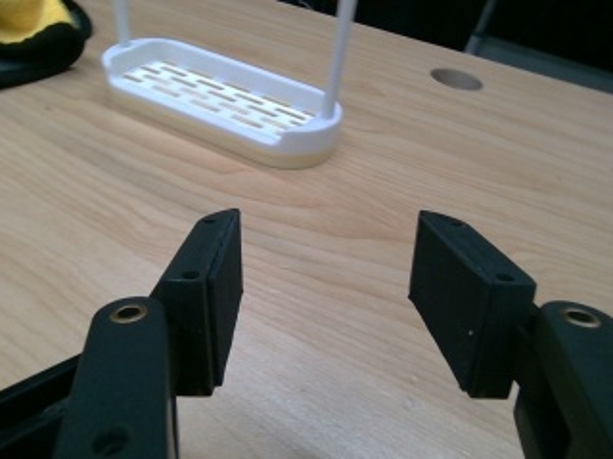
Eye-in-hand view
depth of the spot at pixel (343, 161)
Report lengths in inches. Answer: about 10.2 in
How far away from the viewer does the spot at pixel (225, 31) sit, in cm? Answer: about 40.8 cm
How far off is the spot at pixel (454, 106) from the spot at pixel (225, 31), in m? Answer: about 0.232 m
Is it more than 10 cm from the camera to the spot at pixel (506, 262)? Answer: nope
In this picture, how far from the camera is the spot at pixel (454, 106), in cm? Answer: about 34.5 cm
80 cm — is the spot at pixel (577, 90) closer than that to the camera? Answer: yep
